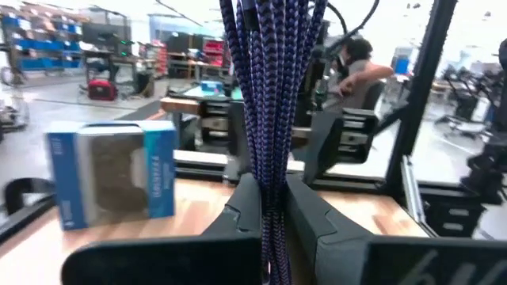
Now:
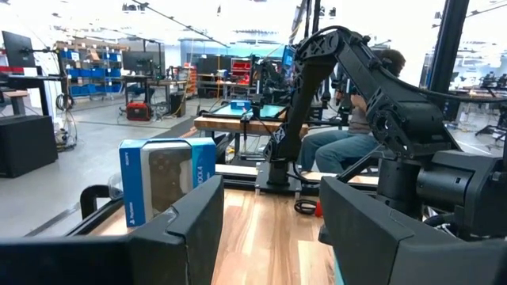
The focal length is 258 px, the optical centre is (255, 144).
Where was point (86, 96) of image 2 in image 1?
[41, 71]
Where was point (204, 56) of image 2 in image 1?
[175, 34]
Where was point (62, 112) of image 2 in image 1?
[10, 87]
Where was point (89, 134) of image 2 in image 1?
[44, 113]
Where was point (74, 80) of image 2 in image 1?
[26, 52]
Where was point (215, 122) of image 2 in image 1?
[183, 104]
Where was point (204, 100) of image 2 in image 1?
[175, 80]
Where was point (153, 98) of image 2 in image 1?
[118, 76]
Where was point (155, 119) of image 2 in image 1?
[121, 99]
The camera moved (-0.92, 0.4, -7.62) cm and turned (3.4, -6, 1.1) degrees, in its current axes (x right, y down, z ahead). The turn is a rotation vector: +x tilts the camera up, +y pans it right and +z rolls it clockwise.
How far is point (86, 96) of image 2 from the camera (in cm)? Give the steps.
Match in image 1: (41, 71)
Lens distortion: small
Without the rotation = (41, 71) rotated by (-3.4, 6, -1.1) degrees = (85, 96)
Parallax in x = 85 - 86 = -1 px, too small to triangulate
Depth by eye ~ 521.1 cm
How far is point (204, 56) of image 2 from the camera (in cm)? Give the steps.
Match in image 1: (175, 34)
Lens distortion: small
Without the rotation = (175, 34) rotated by (-3.4, 6, -1.1) degrees = (203, 55)
Parallax in x = 203 - 204 = -1 px, too small to triangulate
Depth by eye ~ 475.6 cm
